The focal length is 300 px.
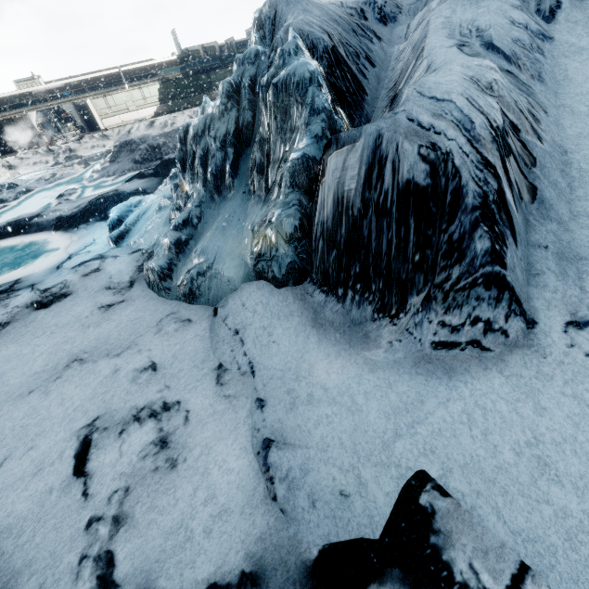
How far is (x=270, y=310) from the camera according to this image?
5555mm

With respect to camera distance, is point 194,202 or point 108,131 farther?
point 108,131

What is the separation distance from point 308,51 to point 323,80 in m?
1.21

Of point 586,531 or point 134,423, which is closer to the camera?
point 586,531

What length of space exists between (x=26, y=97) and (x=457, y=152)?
42170 millimetres

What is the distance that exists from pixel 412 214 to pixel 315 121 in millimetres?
2597

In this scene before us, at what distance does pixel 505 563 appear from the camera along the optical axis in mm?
2437

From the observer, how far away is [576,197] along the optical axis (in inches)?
149

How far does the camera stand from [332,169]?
13.4 ft

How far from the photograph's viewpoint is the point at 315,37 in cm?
616

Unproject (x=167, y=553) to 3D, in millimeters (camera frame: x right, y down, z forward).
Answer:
(-1403, 2861, 3284)

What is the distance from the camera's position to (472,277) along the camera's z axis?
3326mm

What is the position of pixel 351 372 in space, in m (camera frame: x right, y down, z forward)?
(0.80, 1.10, 4.19)

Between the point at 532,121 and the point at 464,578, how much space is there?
5.34 metres

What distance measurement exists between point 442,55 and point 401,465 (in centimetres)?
587

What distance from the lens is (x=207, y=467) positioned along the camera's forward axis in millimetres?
3985

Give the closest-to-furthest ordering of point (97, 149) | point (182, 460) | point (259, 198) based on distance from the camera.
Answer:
point (182, 460) < point (259, 198) < point (97, 149)

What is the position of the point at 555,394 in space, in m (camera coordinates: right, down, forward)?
(2.56, 0.98, 2.91)

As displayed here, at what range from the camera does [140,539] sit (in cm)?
341

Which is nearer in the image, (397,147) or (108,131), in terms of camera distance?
(397,147)

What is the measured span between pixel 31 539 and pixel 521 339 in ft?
20.6

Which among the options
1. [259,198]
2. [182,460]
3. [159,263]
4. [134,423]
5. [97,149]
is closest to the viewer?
[182,460]

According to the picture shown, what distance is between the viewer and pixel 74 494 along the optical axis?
3.96 m
